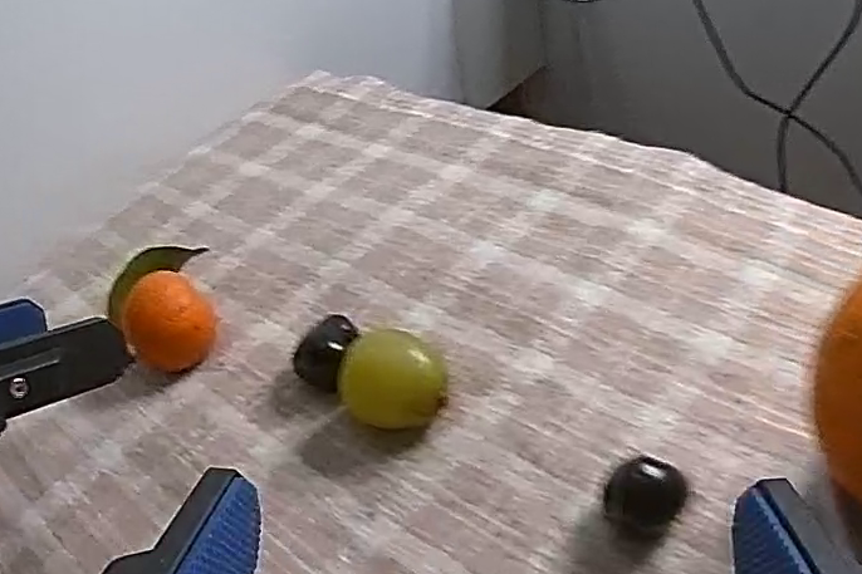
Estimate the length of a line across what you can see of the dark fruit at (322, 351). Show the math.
Actual span: about 2.6 cm
Endpoints: (308, 386), (338, 314)
Span in pixels = sqrt((338 - 308)^2 + (386 - 314)^2) = 78 px
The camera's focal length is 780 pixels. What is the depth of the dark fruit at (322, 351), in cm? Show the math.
Depth = focal length * actual span / span in pixels = 780 * 2.6 / 78 = 26.0 cm
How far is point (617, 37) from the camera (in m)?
0.626
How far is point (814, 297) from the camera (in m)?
0.262
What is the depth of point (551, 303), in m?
0.277
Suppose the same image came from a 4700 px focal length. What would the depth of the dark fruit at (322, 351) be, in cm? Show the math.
Depth = focal length * actual span / span in pixels = 4700 * 2.6 / 78 = 156.7 cm
